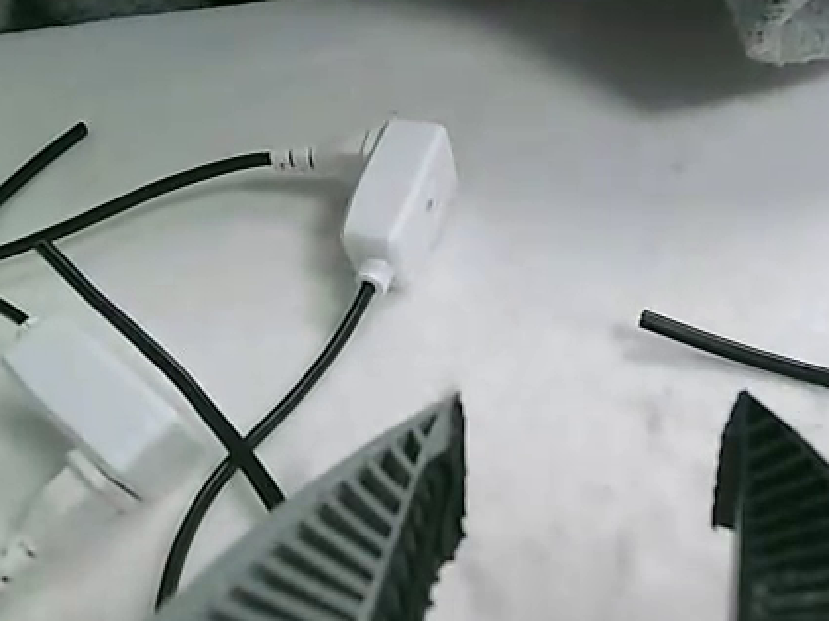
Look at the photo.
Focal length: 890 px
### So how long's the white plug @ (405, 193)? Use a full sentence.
Tip to tip, the white plug @ (405, 193) measures about 5 cm.

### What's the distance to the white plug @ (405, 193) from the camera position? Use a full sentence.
The camera sees the white plug @ (405, 193) at a depth of 25 cm.

